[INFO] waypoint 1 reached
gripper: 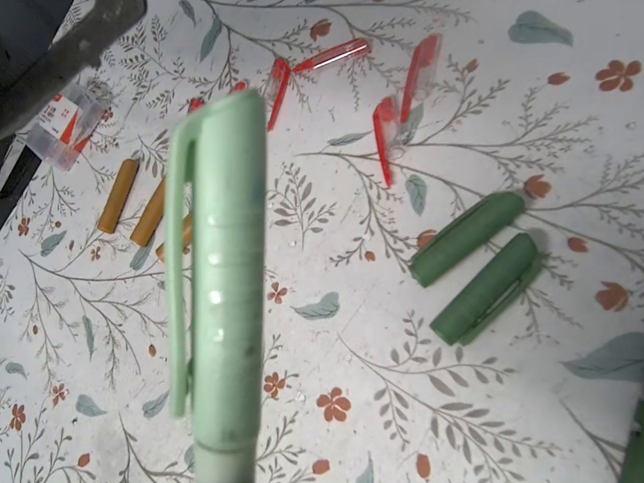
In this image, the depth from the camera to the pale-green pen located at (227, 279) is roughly 0.074m.
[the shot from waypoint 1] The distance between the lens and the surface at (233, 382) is 0.076m.
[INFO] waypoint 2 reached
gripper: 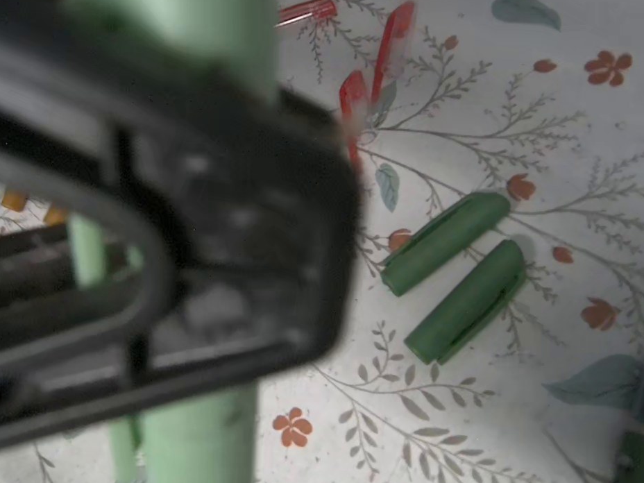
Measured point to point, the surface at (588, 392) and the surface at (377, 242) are 0.096m apart.
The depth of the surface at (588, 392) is 0.199m.
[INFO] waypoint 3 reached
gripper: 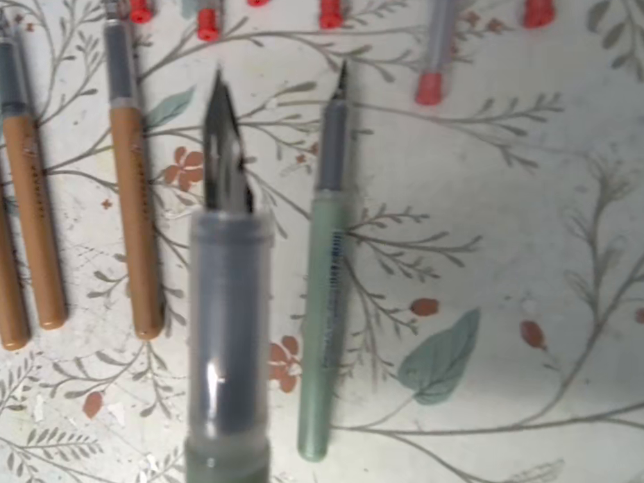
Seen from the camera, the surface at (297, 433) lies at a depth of 0.159m.
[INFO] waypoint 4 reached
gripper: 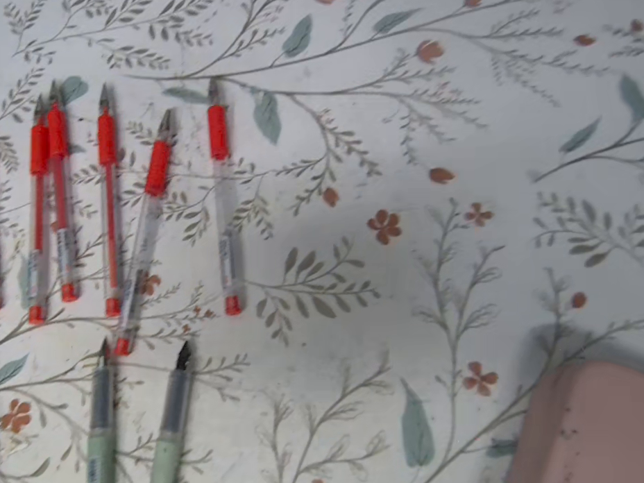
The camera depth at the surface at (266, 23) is 0.296m.
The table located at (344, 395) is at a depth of 0.224m.
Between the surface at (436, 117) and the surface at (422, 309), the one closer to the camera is the surface at (422, 309).
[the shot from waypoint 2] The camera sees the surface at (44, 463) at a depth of 0.225m.
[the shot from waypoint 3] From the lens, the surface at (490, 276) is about 0.158m away.
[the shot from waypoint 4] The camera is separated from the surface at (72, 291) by 0.228m.
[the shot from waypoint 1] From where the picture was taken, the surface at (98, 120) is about 0.393m away.
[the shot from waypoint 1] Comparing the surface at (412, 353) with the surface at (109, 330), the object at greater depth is the surface at (109, 330).
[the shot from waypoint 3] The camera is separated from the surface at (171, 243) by 0.169m.
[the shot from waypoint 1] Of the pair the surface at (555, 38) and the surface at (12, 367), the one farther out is the surface at (12, 367).
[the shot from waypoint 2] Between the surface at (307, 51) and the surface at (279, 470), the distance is 0.201m.
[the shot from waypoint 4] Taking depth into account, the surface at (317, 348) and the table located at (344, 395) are 0.024m apart.
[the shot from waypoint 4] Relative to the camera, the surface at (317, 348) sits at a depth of 0.230m.
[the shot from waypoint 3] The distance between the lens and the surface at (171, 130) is 0.169m.
